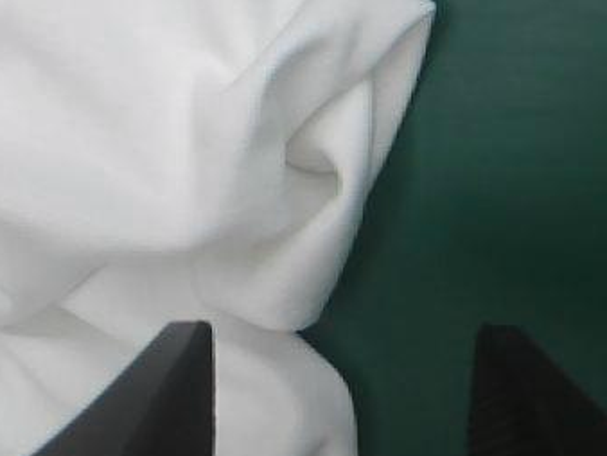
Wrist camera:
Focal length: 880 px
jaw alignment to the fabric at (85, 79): left: 5 centimeters; up: 2 centimeters
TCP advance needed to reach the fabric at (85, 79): 7 centimeters
